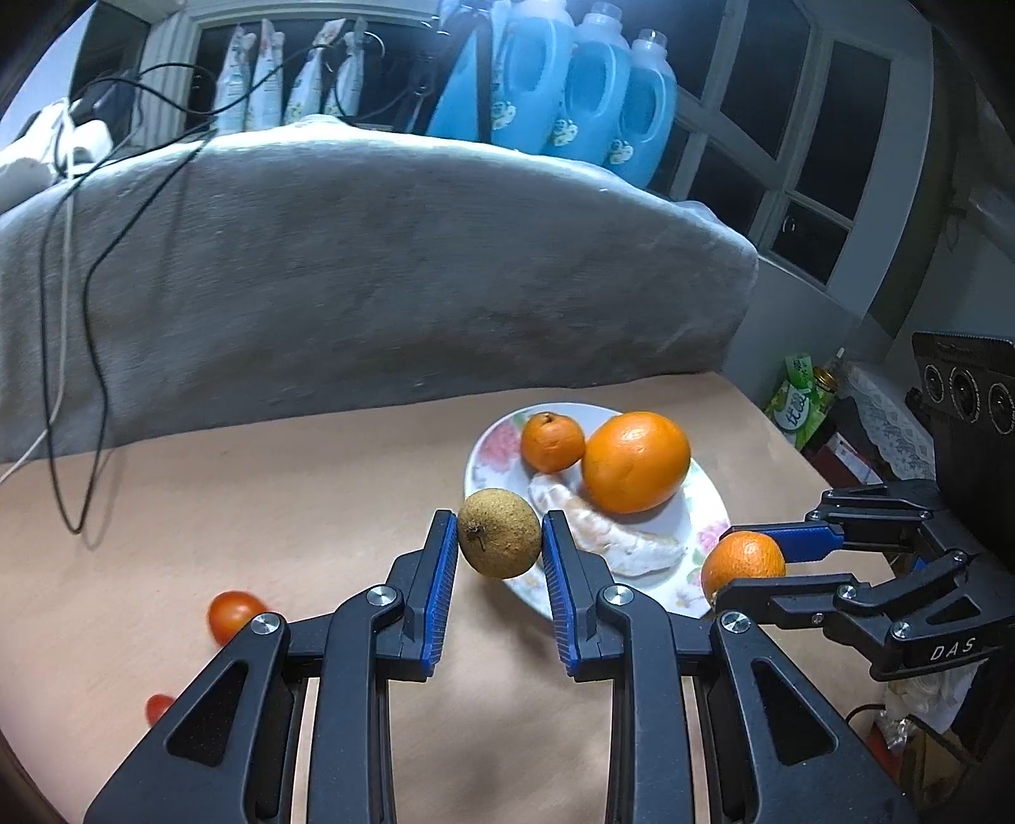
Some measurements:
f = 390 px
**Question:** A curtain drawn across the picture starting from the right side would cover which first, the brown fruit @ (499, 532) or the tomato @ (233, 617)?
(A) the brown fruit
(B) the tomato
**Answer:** A

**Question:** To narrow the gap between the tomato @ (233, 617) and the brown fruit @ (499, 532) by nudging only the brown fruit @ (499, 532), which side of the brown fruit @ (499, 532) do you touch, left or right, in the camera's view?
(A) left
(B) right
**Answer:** B

